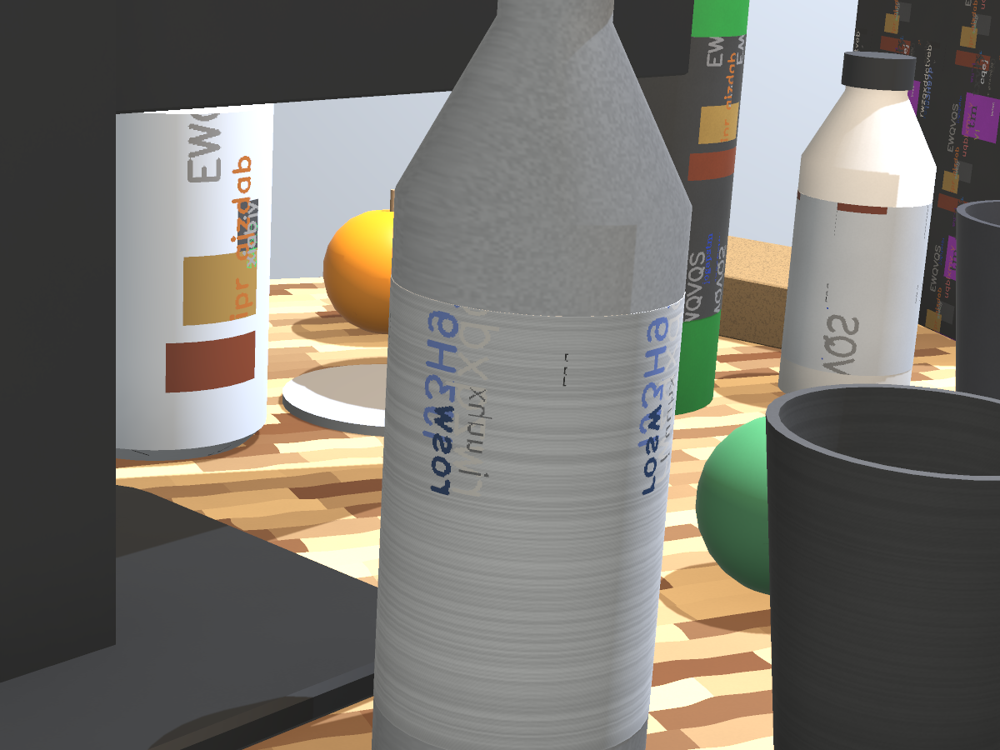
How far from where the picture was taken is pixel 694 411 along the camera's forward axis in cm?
75.5

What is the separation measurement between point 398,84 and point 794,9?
303.8 cm

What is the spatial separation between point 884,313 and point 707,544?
24.2 cm

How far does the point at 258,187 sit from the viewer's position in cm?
64.7

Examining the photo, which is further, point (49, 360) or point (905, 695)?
point (49, 360)

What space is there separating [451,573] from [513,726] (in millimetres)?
39

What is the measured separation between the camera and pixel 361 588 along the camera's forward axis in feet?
1.712

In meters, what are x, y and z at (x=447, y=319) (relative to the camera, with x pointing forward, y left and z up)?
(0.394, 0.012, 0.012)

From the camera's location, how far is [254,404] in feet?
2.194

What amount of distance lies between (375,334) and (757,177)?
2.793 m

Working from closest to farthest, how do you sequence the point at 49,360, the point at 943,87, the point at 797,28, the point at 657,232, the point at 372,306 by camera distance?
the point at 657,232
the point at 49,360
the point at 372,306
the point at 943,87
the point at 797,28

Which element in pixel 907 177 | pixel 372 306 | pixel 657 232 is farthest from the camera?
pixel 372 306

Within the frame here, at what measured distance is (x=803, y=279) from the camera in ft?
2.530

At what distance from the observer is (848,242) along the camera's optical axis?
75.4 centimetres

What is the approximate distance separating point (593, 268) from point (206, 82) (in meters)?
0.156

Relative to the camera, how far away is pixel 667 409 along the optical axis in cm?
41.3

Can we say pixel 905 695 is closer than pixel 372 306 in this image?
Yes

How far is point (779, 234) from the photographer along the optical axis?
357.4 cm

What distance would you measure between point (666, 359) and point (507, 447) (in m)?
0.042

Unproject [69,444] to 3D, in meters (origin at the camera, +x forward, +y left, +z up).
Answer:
(0.450, 0.107, -0.017)

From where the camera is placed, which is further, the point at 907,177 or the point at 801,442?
the point at 907,177

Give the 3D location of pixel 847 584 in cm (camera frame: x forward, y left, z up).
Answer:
(39.7, -7.7, -4.6)

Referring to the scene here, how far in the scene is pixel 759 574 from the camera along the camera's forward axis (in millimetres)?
541
